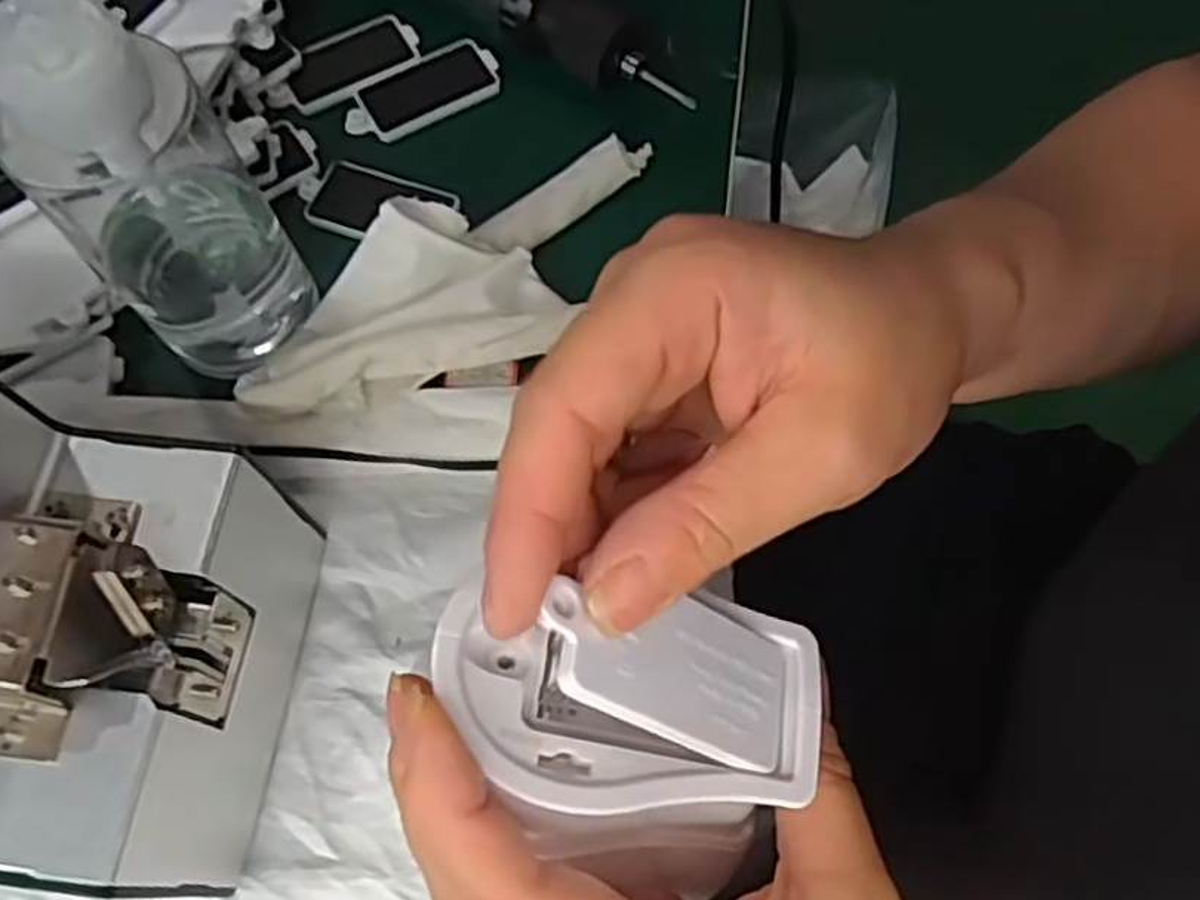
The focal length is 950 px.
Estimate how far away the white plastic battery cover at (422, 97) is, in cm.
42.6
